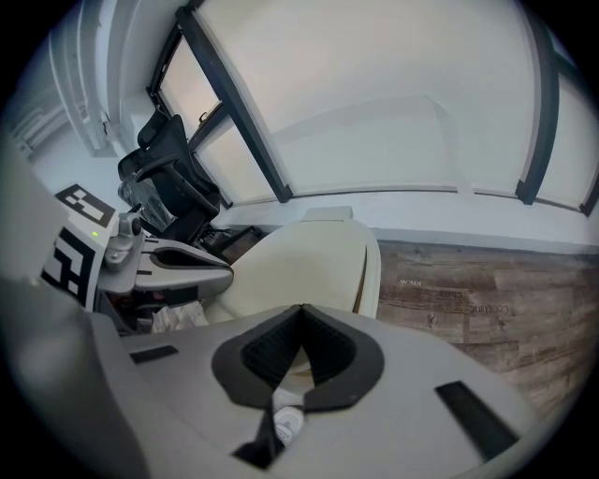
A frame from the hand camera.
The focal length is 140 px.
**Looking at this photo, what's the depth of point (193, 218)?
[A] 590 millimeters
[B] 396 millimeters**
[A] 590 millimeters

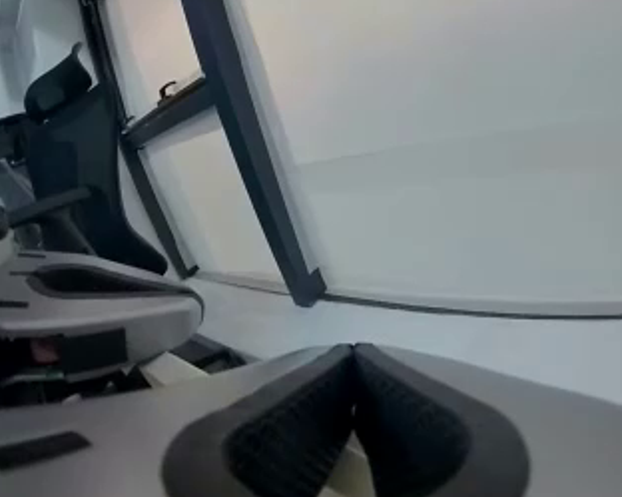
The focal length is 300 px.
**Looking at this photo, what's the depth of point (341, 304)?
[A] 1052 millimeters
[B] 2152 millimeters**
[A] 1052 millimeters

